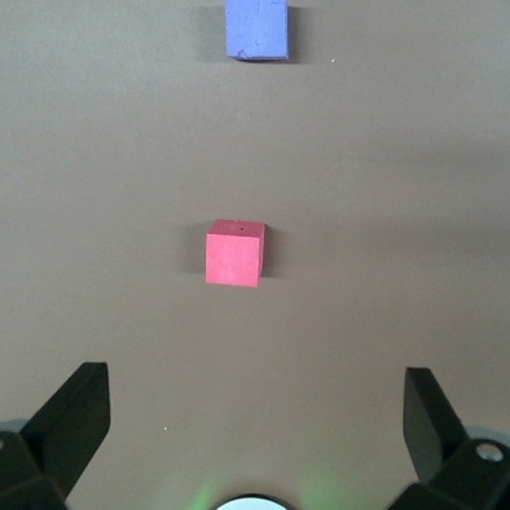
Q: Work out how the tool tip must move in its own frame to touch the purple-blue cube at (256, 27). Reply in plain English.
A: Using the gripper's own axes, the move from the fingertips to the purple-blue cube at (256, 27) is 2.3 cm left, 21.2 cm up and 36.3 cm forward.
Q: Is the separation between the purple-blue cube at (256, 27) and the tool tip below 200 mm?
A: No.
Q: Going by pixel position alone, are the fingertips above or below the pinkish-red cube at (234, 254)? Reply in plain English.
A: In the image, the fingertips are below the pinkish-red cube at (234, 254).
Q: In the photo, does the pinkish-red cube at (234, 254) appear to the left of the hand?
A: Yes.
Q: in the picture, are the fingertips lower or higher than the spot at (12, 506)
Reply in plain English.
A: The fingertips are higher in the picture.
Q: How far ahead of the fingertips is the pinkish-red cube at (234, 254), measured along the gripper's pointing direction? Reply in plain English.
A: Depth-wise, along the approach, the pinkish-red cube at (234, 254) lies in front of the fingers by 39.6 cm.
